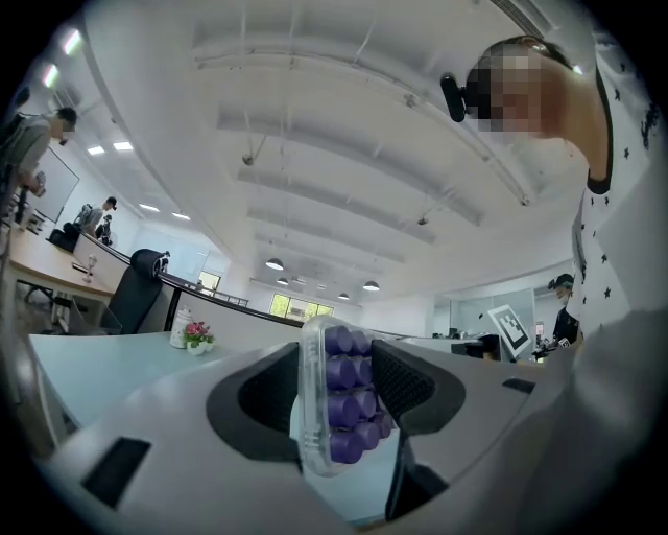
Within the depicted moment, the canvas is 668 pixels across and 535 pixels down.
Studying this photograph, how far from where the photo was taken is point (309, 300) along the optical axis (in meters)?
6.190

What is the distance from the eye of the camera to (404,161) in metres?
2.227

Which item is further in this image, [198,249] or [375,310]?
[375,310]

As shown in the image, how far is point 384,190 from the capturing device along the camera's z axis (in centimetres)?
300.1

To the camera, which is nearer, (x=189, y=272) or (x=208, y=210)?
(x=208, y=210)

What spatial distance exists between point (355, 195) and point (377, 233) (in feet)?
4.837

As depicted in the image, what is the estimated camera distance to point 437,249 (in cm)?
410.4

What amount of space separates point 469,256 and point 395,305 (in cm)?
298.7

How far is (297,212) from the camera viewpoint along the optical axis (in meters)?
4.275

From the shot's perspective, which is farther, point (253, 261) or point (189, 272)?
point (253, 261)

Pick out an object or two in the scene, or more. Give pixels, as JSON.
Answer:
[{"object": "calculator", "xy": [341, 402]}]

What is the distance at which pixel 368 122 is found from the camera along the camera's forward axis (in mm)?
1760

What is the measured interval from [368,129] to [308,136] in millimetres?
958

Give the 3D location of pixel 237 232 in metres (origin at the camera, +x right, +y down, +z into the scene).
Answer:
(-2.918, -0.989, 4.234)

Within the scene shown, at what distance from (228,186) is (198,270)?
300.8 cm

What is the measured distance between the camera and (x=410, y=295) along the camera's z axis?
467.3 centimetres

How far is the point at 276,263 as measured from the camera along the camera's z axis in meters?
4.084

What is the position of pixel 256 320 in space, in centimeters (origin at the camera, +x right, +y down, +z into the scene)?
(-45.7, 31.9, 83.4)
